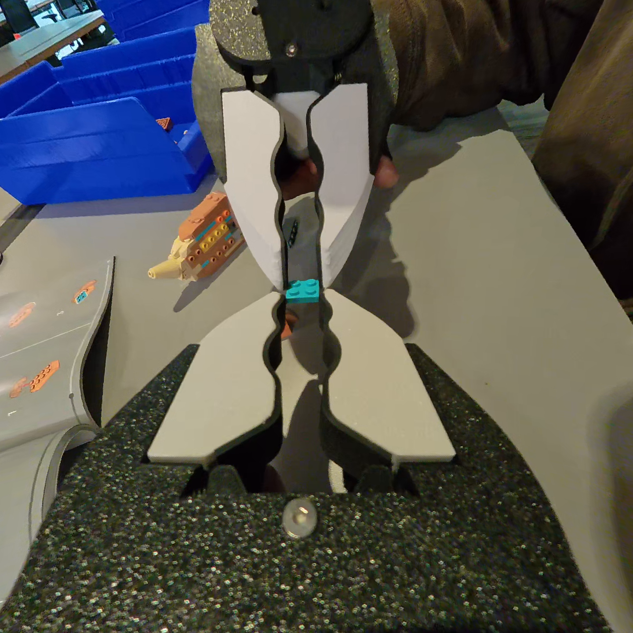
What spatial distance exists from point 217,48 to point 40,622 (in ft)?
0.62

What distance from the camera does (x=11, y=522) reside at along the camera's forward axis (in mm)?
136

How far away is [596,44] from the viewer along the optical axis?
0.20 metres

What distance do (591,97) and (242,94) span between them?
0.752 ft

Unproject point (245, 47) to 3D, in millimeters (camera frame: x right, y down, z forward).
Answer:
(-32, -119, 129)

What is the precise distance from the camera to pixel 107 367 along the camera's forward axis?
8.58 inches

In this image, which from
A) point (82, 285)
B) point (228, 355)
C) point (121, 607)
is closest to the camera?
point (121, 607)

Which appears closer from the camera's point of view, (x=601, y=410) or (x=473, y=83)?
(x=601, y=410)

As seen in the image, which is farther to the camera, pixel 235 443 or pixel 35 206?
pixel 35 206

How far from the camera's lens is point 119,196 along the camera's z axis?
35.6cm

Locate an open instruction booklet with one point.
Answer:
[26, 345]

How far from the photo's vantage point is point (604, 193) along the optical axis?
207 mm

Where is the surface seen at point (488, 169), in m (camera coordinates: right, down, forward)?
(0.157, -0.135, 0.279)

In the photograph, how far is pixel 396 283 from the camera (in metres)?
0.22

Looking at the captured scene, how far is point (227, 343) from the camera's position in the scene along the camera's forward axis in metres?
0.09

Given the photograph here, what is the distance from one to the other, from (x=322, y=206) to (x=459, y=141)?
0.26m

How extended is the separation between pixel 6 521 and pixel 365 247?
271 mm

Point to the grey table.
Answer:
(484, 269)

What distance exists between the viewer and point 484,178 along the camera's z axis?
0.27 meters
